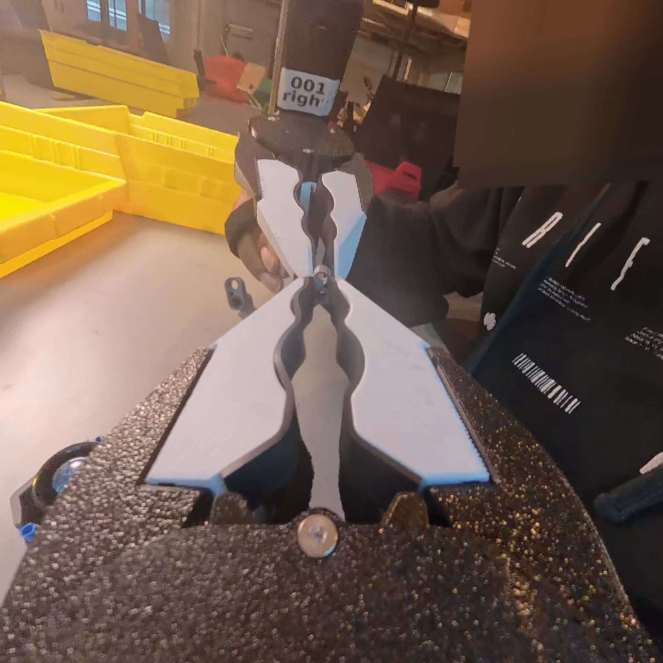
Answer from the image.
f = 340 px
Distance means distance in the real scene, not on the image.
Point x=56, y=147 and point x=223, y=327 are 31.6cm apart.
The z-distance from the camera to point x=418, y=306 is 41.3cm.
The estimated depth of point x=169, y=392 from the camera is 8.2cm.
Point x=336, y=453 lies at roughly 23.8cm from the camera.
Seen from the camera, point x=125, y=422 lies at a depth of 7.6cm.
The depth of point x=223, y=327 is 31.6cm.
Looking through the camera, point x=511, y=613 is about 4.6cm away.
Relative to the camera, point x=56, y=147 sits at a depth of 39.0cm.
